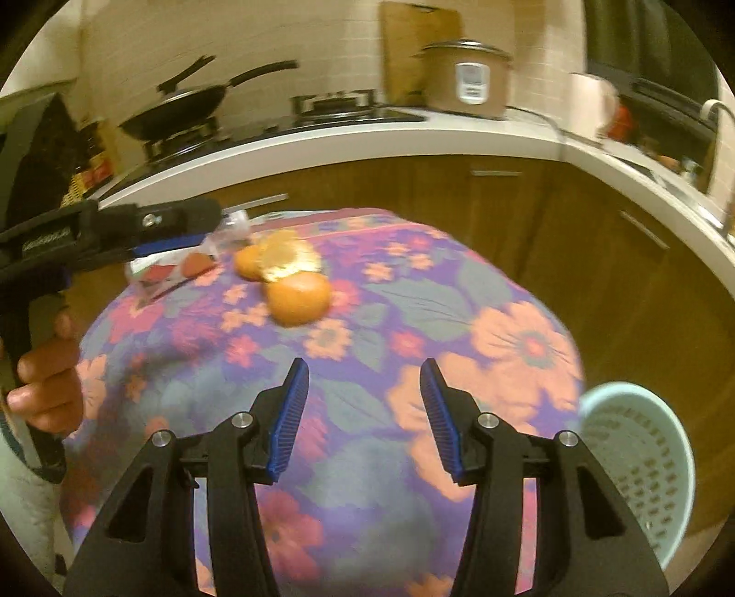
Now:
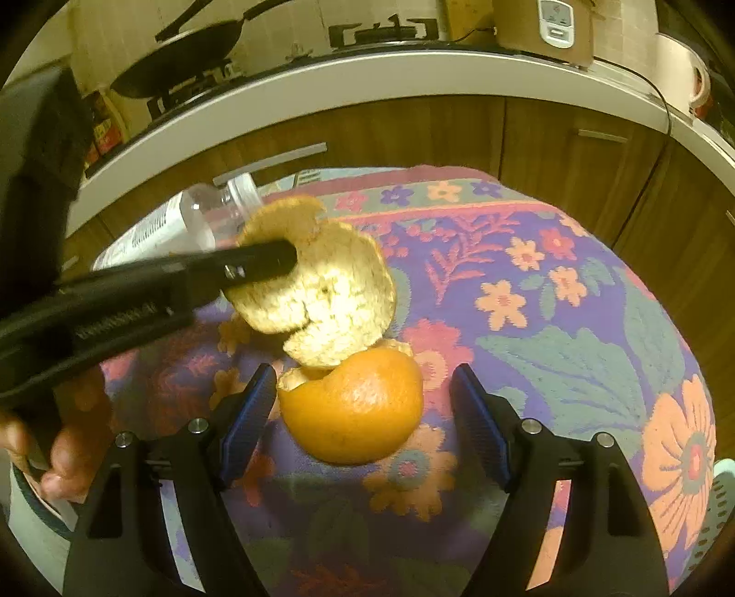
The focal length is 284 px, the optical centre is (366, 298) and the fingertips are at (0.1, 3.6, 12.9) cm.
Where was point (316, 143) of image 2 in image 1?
[279, 194]
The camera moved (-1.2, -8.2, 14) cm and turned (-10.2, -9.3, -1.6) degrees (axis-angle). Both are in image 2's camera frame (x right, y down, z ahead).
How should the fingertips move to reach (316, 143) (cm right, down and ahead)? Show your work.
Match in image 1: (279, 194)
Lens distortion: too large to triangulate
Depth ≈ 28.1 cm
Right of the camera ≈ -5.7 cm
Down from the camera ≈ -17.3 cm
Offset = (right, down, depth) − fingertips = (-5.7, -17.3, 28.1) − (0.1, 3.6, 12.9) = (-5.8, -20.9, 15.2) cm
Between the fingers? no
